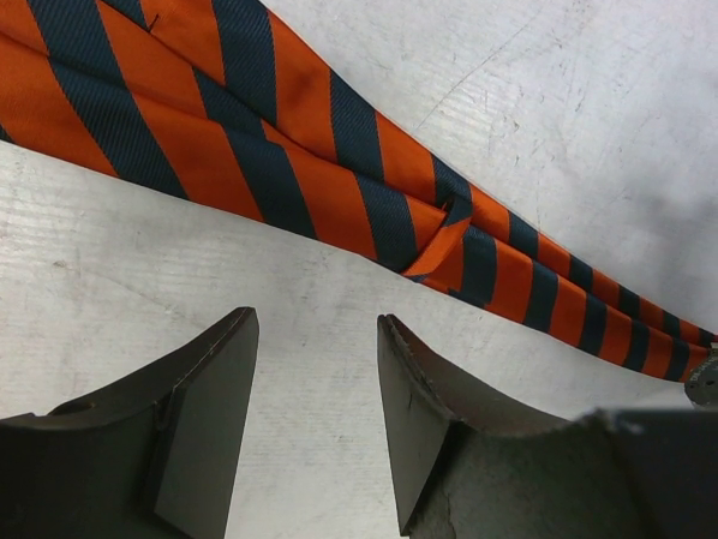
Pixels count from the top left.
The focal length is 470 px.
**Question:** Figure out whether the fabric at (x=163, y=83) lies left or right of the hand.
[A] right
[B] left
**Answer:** B

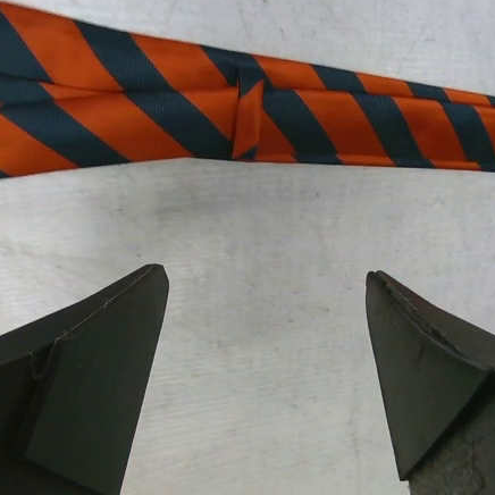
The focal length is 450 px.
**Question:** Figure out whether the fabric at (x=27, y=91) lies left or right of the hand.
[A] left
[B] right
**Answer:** A

